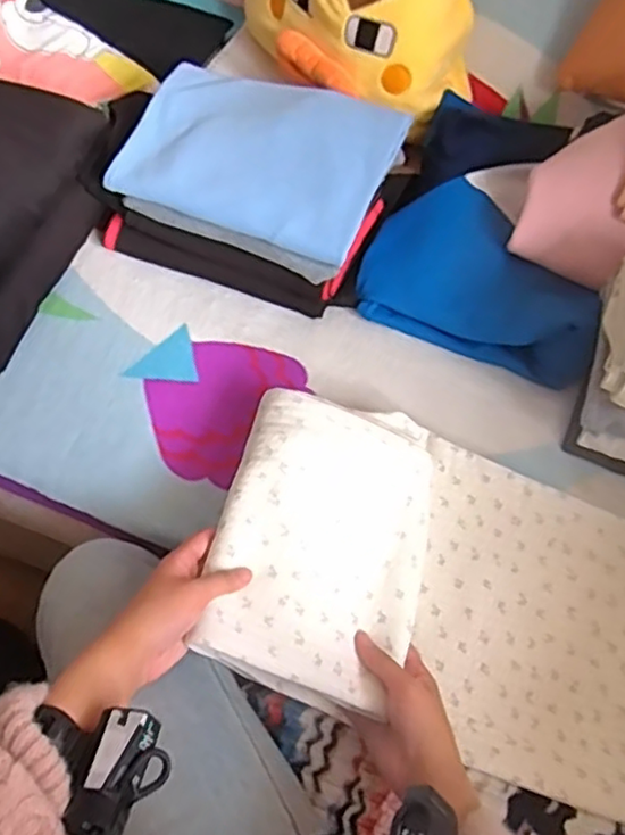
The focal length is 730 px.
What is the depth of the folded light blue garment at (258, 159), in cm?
72.6
